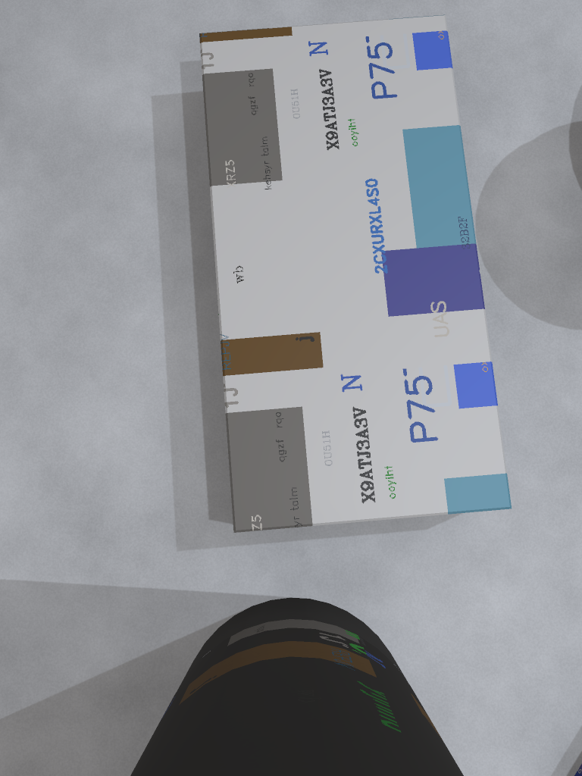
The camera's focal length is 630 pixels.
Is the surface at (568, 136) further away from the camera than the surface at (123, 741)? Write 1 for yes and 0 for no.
1

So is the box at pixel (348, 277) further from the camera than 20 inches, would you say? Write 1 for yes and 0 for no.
0

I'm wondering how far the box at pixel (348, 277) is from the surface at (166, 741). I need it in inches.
6.2 inches

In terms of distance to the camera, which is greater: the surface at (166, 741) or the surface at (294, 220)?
the surface at (294, 220)

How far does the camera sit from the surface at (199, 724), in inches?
5.2 inches

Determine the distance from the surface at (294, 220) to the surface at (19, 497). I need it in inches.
6.1 inches

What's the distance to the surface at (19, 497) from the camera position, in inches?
10.0 inches

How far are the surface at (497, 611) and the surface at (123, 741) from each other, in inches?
6.0 inches

